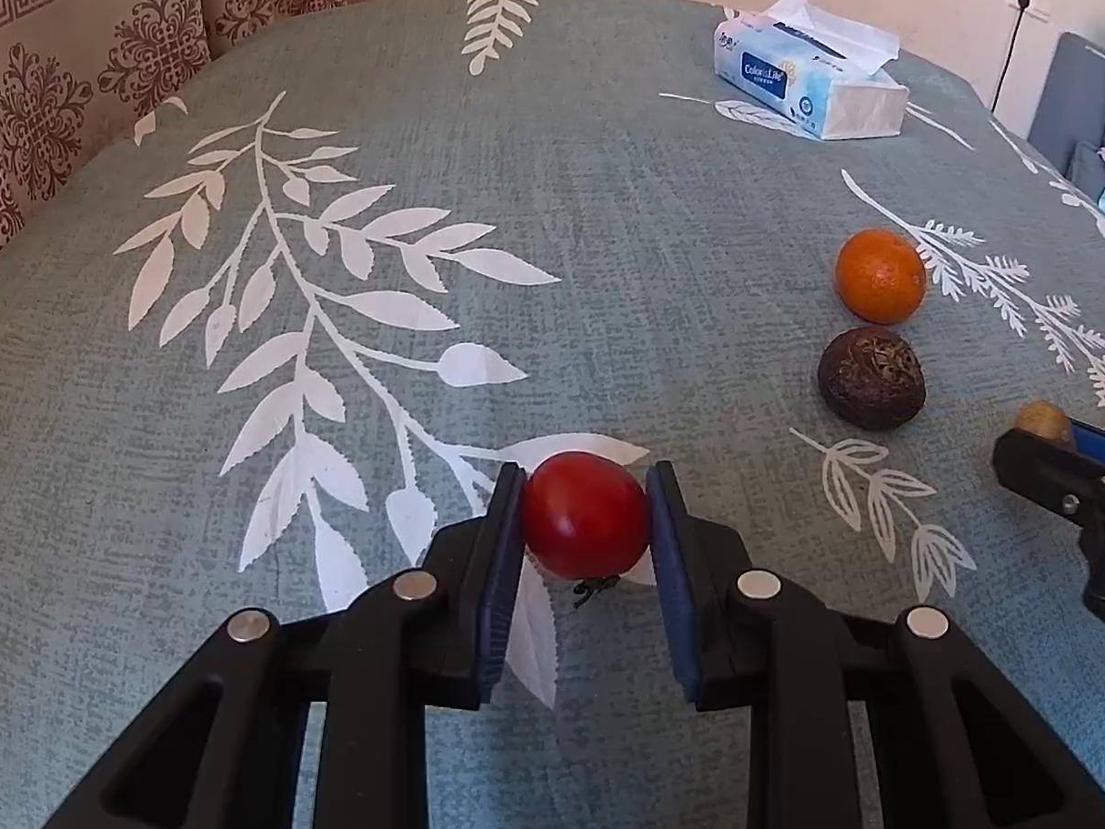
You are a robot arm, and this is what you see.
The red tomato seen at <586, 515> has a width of 2.8 centimetres.
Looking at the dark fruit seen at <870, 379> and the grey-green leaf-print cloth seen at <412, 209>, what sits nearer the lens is the dark fruit.
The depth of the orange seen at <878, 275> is 19.6 centimetres.
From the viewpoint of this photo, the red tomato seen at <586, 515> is 10.6 centimetres away.
